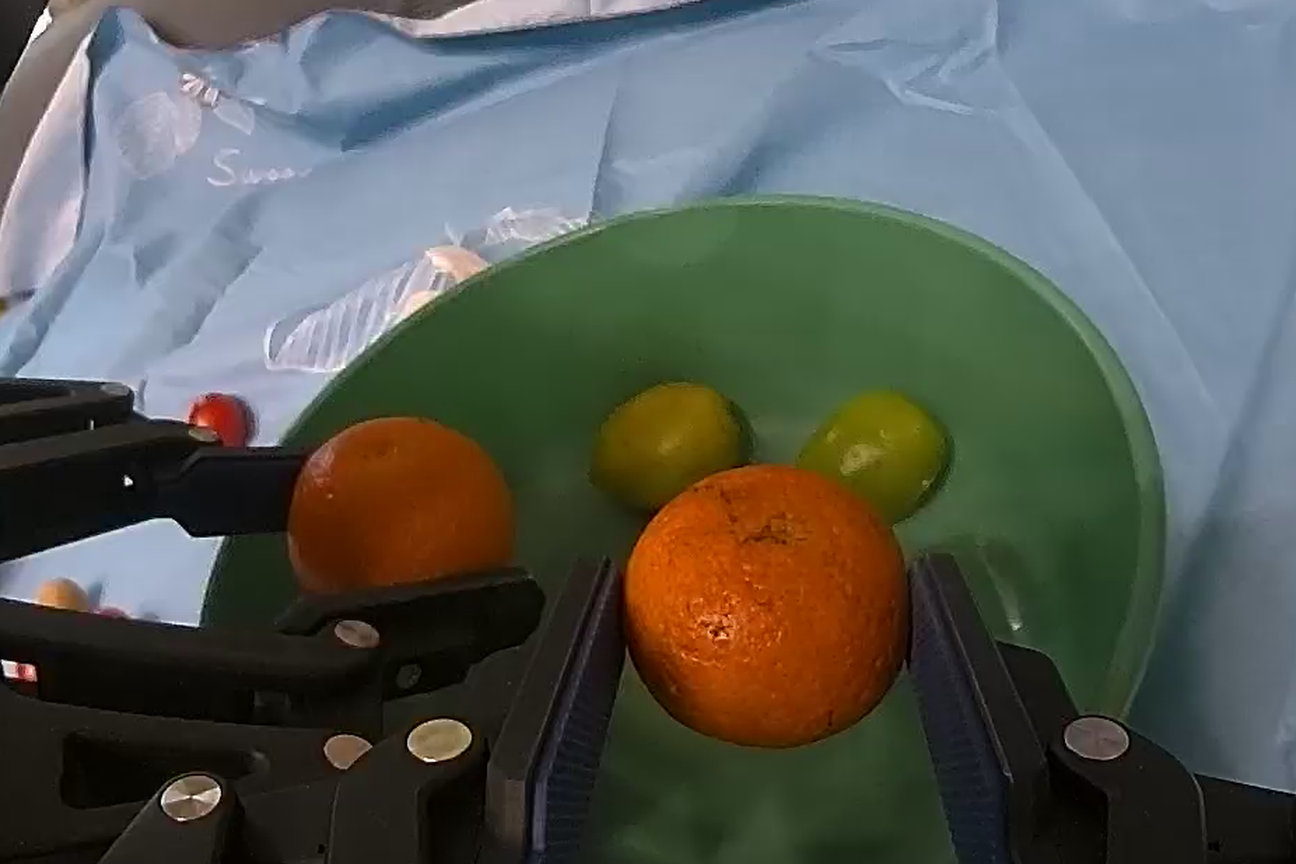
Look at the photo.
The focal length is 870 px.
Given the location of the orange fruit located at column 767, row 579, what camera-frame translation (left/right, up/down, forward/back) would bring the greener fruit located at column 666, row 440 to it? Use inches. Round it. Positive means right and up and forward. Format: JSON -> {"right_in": 1, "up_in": 0, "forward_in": -5}
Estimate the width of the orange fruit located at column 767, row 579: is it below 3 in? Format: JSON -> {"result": true}
